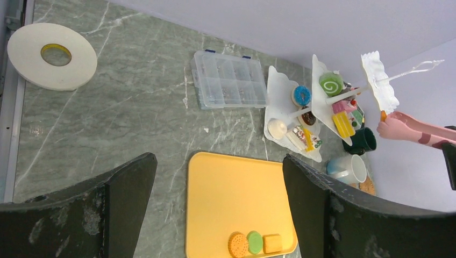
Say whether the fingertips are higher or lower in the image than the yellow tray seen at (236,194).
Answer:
Higher.
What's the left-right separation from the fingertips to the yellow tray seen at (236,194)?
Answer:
Right by 2.6 centimetres.
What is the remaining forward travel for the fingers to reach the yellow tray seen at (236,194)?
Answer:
Around 13.9 centimetres.
